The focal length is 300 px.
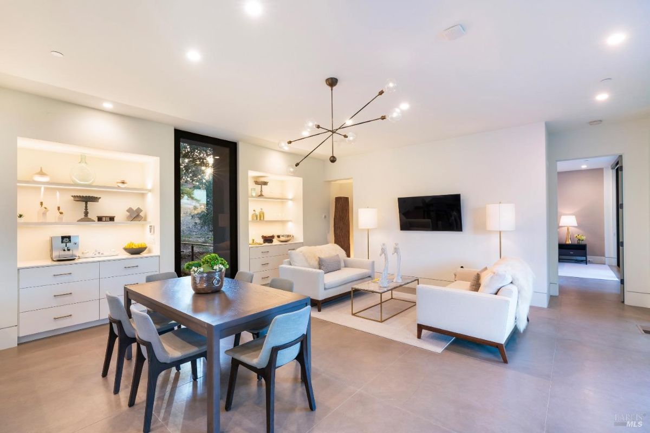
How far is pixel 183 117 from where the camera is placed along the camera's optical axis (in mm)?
4387

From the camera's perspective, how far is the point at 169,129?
4699mm

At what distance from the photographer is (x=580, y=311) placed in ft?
14.6

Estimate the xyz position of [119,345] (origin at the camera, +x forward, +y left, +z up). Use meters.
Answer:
(2.47, 1.68, -1.06)

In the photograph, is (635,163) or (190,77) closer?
(190,77)

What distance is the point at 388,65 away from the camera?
2916mm

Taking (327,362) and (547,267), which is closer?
(327,362)

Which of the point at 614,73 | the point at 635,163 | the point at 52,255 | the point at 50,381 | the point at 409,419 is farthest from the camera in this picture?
the point at 635,163

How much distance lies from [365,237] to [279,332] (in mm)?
5136

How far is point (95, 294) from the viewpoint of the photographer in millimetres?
3889

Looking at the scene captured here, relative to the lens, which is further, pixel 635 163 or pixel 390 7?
pixel 635 163

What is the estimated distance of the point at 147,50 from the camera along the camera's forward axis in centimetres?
264

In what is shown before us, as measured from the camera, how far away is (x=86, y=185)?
4.02 metres

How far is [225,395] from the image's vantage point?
2.41 m

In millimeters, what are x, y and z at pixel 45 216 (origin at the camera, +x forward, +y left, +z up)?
(3783, 3509, -3)

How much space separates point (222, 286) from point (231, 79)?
84.9 inches

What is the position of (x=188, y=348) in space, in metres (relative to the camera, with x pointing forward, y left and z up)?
(2.19, 0.99, -0.96)

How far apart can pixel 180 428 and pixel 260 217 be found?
4610 millimetres

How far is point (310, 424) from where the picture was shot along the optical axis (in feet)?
6.74

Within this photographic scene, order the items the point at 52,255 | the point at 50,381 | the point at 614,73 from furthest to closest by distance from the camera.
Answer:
the point at 52,255
the point at 614,73
the point at 50,381

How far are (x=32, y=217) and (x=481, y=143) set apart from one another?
674 centimetres

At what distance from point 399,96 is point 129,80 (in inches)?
119

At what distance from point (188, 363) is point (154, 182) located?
2873mm
